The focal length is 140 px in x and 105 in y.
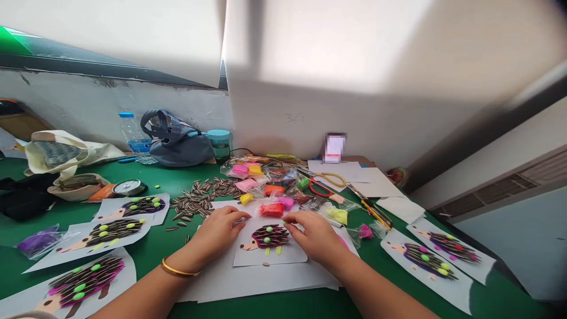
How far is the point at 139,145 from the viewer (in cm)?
48.0

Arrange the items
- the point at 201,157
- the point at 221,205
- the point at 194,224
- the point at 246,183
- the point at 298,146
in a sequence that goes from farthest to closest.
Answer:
the point at 298,146, the point at 201,157, the point at 246,183, the point at 221,205, the point at 194,224

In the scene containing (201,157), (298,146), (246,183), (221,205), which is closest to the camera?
(221,205)

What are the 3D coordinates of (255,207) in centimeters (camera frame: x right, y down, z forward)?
(-6.2, 17.0, 39.4)

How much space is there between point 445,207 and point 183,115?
3.778 feet

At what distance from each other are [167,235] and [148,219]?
7.3cm

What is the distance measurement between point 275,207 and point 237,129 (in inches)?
15.48

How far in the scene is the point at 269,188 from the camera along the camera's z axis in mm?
456

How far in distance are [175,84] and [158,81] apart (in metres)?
0.042

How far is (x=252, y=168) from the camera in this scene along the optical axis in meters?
0.499

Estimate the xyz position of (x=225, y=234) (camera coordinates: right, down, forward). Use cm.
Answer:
(-10.0, 18.7, 27.2)

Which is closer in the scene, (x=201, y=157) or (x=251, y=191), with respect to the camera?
(x=251, y=191)

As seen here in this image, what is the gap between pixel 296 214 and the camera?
0.290 meters

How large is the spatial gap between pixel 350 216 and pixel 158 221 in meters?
0.516

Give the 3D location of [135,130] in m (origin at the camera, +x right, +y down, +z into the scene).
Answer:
(-0.465, -0.135, 0.462)

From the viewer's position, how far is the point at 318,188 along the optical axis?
20.02 inches

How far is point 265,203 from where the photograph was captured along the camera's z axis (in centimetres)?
40.0

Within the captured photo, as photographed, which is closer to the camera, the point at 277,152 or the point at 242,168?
the point at 242,168

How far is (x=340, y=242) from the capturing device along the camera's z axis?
257 millimetres

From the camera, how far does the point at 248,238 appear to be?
0.324 metres

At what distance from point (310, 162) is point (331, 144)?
0.133 meters

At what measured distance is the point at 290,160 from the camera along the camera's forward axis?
63.4 centimetres

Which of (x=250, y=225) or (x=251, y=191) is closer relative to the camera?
(x=250, y=225)
